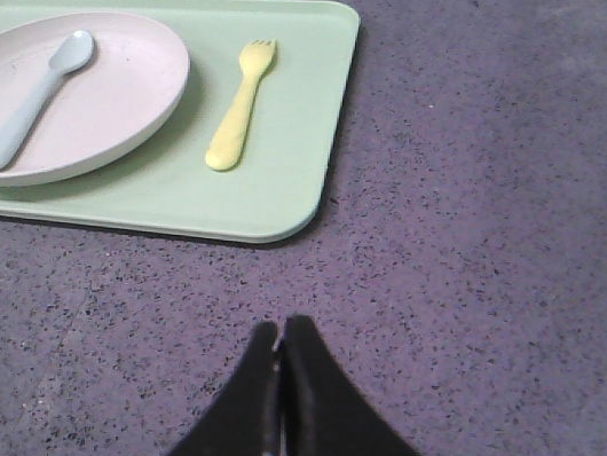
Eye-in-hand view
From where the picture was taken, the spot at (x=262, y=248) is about 12.7 inches away.
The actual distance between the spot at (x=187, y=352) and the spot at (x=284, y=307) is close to 2.1 inches.
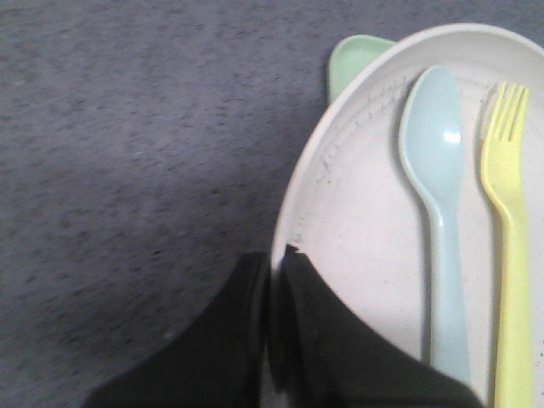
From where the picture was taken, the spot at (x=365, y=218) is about 6.7 inches away.
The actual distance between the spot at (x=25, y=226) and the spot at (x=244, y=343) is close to 7.2 inches.
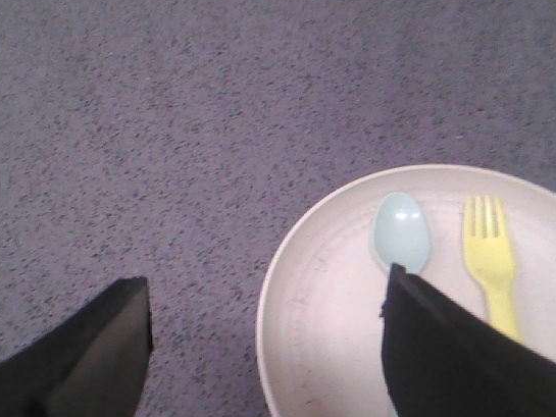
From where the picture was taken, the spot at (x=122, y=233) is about 12.6 inches away.
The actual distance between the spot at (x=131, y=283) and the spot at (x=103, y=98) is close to 12.4 inches.
